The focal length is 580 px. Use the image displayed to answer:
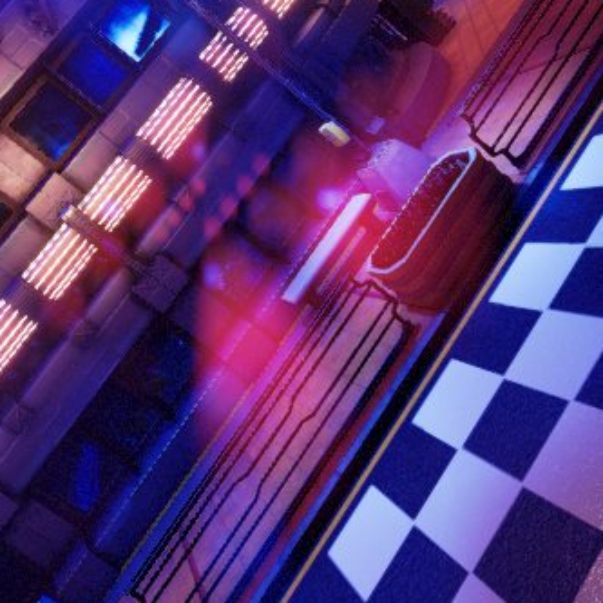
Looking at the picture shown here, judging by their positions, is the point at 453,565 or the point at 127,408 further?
the point at 127,408

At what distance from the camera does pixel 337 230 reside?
10.9m

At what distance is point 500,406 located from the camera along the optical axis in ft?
22.4

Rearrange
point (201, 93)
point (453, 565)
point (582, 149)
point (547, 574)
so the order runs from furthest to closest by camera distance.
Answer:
point (201, 93)
point (582, 149)
point (453, 565)
point (547, 574)

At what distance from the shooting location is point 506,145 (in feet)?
31.6

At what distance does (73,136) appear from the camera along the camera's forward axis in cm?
1055

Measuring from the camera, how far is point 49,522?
11.0 m

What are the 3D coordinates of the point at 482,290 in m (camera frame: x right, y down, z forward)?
(2.31, -0.22, 8.24)

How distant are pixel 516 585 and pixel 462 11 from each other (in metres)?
15.0

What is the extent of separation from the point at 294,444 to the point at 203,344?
11.4 ft

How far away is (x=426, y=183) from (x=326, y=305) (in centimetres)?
239

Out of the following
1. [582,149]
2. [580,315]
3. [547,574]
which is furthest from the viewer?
[582,149]

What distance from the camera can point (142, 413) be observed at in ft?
38.4

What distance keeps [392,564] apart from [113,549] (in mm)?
6476

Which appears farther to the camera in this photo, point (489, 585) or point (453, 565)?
point (453, 565)

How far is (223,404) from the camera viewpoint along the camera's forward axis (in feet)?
38.0

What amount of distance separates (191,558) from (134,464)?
8.65 ft

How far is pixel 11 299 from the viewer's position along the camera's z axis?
9064 mm

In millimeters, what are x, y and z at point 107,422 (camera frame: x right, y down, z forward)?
(-3872, 2339, 11486)

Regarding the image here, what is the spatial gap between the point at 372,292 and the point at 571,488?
4.89 m

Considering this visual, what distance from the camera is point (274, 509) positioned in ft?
28.0

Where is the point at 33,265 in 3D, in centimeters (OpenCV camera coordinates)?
(-455, -60, 926)

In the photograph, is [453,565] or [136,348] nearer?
[453,565]
